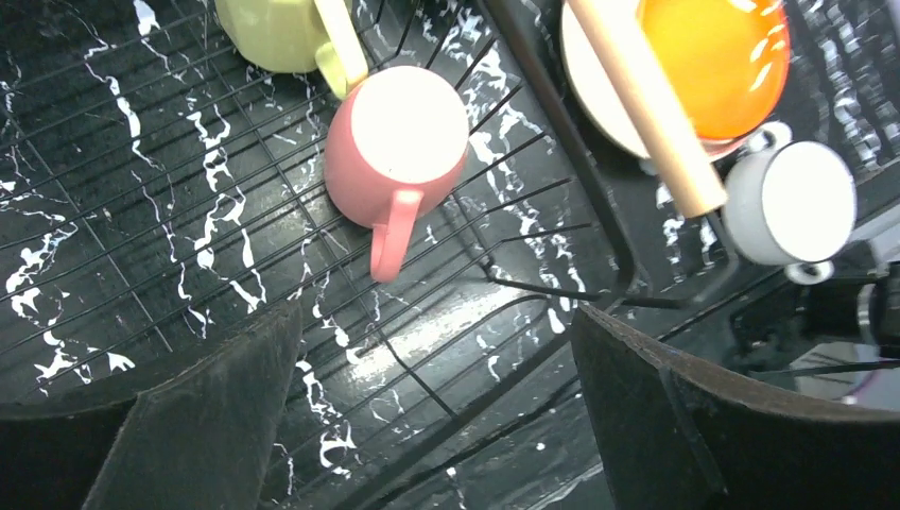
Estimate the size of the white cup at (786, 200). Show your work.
Actual span: about 11.5 cm
Endpoints: (729, 173), (850, 232)
Apparent span = sqrt((850 - 729)^2 + (232 - 173)^2) = 135 px
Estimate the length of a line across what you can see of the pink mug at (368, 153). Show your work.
Actual span: about 6.9 cm
Endpoints: (329, 128), (442, 200)
Apparent span = sqrt((442 - 329)^2 + (200 - 128)^2) = 134 px
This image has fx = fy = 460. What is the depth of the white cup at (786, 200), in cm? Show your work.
Depth = focal length * actual span / apparent span = 460 * 11.5 / 135 = 39.2 cm
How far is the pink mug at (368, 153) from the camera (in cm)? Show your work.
Depth = focal length * actual span / apparent span = 460 * 6.9 / 134 = 23.7 cm
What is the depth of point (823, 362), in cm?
45.3
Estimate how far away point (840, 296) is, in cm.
39.6
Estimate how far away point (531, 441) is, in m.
0.376
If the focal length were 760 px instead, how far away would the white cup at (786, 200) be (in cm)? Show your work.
Depth = focal length * actual span / apparent span = 760 * 11.5 / 135 = 64.7 cm
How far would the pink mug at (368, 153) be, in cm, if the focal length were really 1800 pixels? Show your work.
Depth = focal length * actual span / apparent span = 1800 * 6.9 / 134 = 92.7 cm
